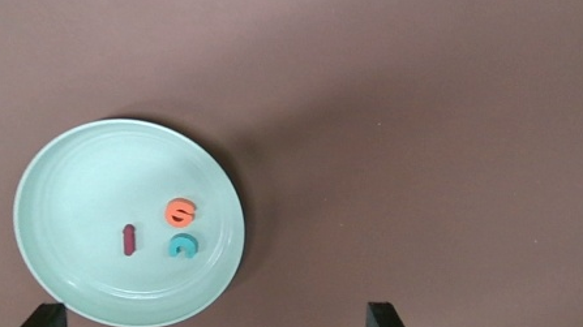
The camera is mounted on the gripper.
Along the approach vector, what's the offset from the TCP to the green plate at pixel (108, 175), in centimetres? 27.4 centimetres.
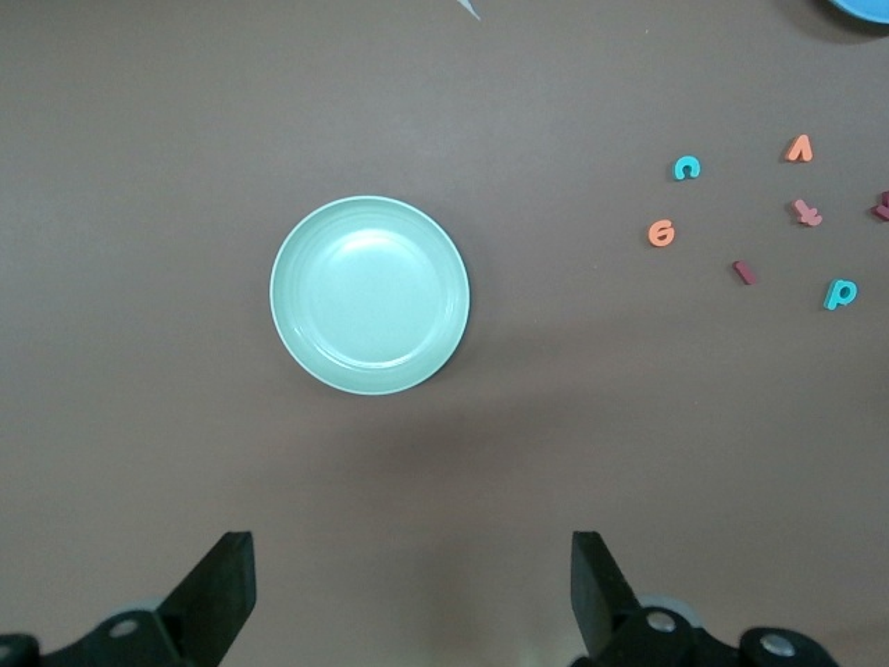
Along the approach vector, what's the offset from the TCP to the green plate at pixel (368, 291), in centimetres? 39.3 centimetres.
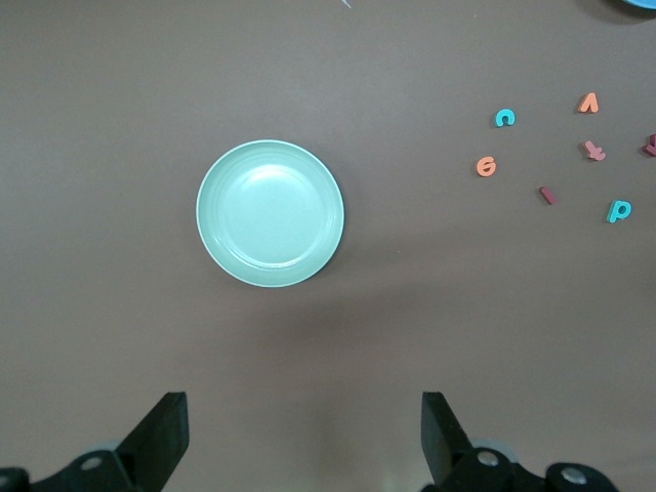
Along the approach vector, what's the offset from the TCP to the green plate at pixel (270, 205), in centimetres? 39.0 centimetres.
